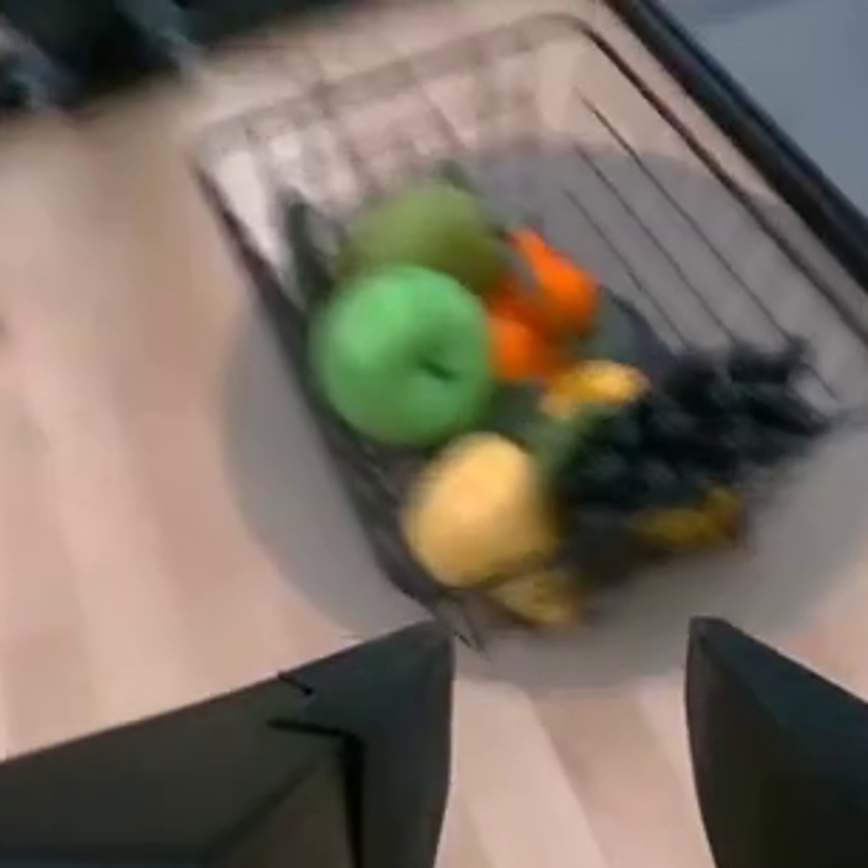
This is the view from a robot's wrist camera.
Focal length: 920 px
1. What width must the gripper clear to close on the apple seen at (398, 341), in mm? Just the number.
80
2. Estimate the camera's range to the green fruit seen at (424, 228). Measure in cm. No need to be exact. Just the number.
45
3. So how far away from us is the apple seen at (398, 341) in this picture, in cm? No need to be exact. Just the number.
40
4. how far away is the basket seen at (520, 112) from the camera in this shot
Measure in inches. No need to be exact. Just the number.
24
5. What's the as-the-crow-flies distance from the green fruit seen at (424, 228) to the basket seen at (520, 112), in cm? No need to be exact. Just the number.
21
